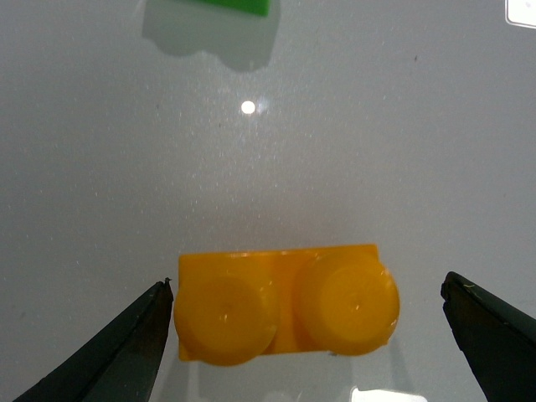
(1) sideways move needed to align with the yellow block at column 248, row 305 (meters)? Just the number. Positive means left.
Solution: +0.014
